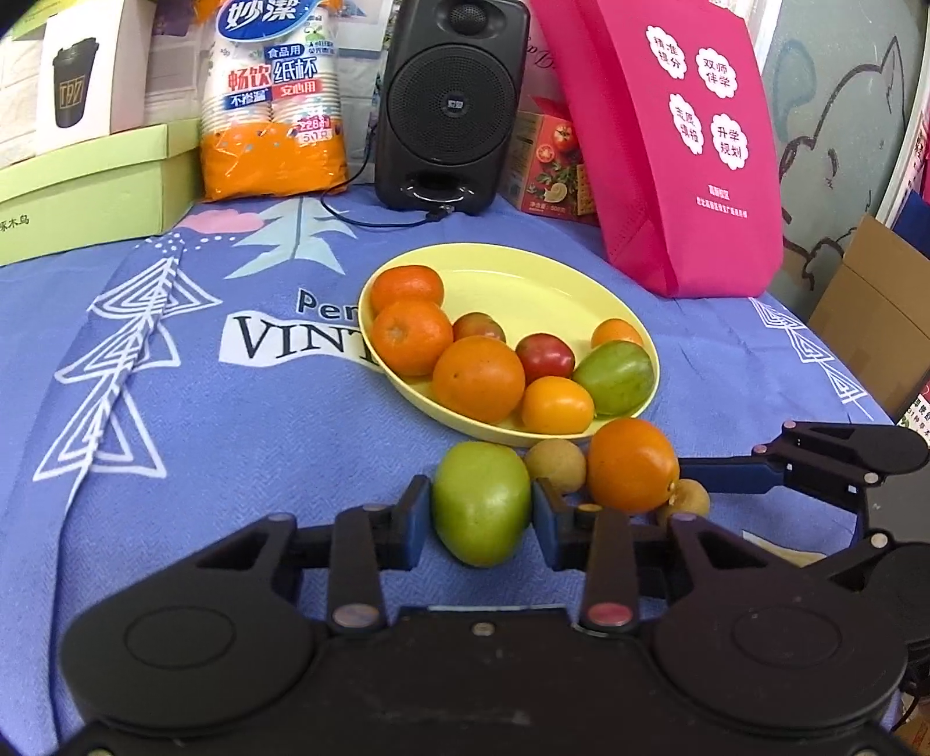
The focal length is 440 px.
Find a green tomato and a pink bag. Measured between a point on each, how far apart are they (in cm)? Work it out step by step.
Green tomato: at (482, 503), depth ~ 13.2 cm
Pink bag: at (680, 139), depth ~ 35.0 cm
Gap across the image ~ 34.4 cm
Depth gap = 35.0 - 13.2 = 21.8 cm
Total distance = sqrt(gap across the image**2 + depth gap**2) = sqrt(34.4**2 + 21.8**2) = 40.7 cm
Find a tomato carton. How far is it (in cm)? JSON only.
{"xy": [550, 166], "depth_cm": 40.4}
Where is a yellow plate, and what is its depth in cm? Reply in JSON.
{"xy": [540, 285], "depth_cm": 31.9}
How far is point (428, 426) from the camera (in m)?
0.192
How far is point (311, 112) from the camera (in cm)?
32.1
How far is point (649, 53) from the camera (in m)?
0.328
